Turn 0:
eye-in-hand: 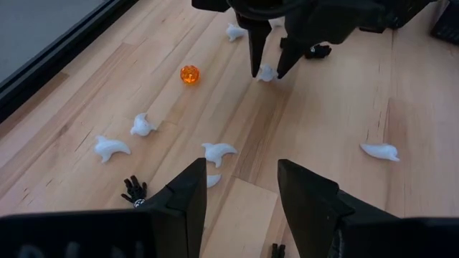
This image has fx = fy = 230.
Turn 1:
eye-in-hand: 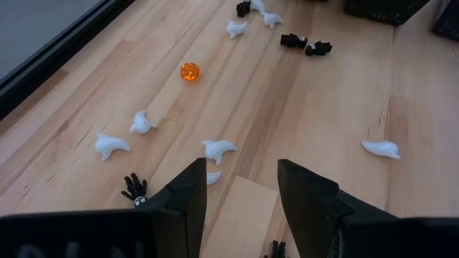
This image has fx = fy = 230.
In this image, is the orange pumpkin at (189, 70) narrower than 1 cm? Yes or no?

No

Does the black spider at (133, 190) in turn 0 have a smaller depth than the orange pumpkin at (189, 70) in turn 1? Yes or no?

Yes

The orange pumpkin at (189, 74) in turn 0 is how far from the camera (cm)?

27.6 cm

